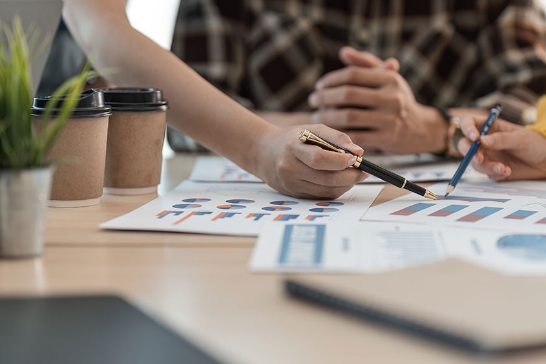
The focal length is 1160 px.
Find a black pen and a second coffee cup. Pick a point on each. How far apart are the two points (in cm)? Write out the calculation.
Black pen: pixel (367, 166), depth ≈ 101.7 cm
Second coffee cup: pixel (77, 149), depth ≈ 97.7 cm
Offset in the image plane ≈ 24.5 cm
Depth offset = 101.7 − 97.7 = 4.0 cm
Total distance = √(offset in the image plane² + depth offset²) = √(24.5² + 4.0²) = 24.8 cm
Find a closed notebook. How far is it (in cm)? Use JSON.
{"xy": [481, 305], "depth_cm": 70.1}
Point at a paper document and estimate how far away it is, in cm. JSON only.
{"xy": [441, 246], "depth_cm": 85.9}
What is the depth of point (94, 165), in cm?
98.9
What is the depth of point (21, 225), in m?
0.83
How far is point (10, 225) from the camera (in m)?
0.82
